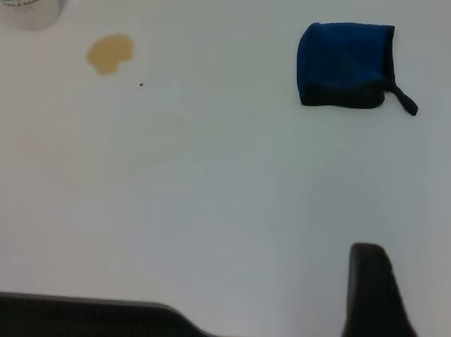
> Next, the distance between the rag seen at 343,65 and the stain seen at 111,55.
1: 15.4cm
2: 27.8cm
2: 27.8cm
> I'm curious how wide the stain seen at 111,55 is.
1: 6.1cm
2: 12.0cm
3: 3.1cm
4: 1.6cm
1: 6.1cm
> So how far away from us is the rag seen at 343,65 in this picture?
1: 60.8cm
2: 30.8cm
1: 60.8cm
